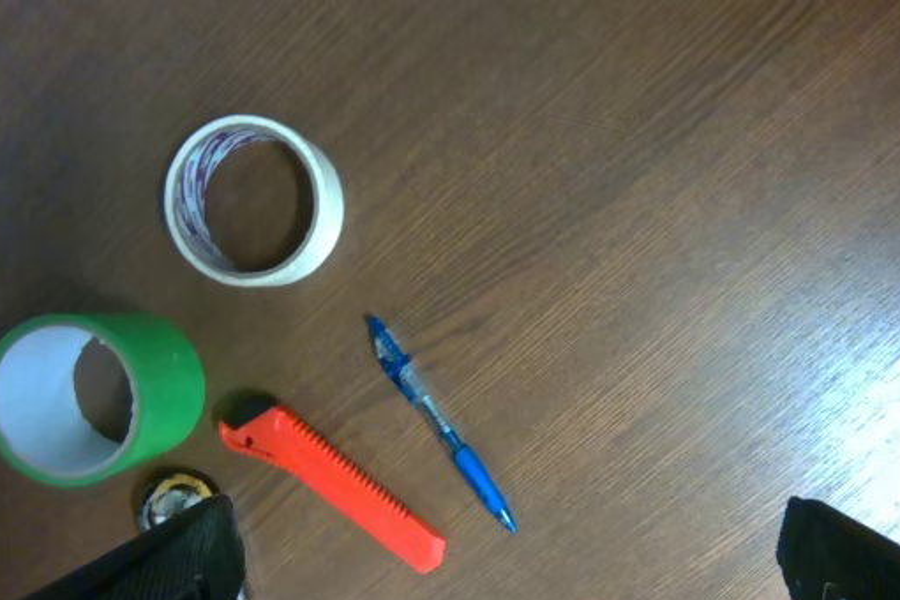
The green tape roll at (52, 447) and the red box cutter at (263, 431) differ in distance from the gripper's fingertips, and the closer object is the red box cutter.
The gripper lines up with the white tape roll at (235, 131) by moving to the left.
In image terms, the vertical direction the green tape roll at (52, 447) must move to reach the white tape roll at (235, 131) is up.
